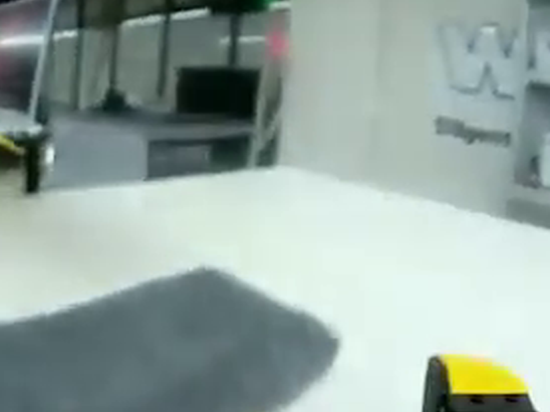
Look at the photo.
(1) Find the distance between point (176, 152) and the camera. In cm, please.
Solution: 259.6 centimeters
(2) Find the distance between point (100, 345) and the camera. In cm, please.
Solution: 29.9 centimeters
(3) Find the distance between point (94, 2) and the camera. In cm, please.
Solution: 497.1 centimeters
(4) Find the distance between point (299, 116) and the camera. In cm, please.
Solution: 308.4 centimeters
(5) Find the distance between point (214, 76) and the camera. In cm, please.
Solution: 389.3 centimeters
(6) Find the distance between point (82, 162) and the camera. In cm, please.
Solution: 262.3 centimeters
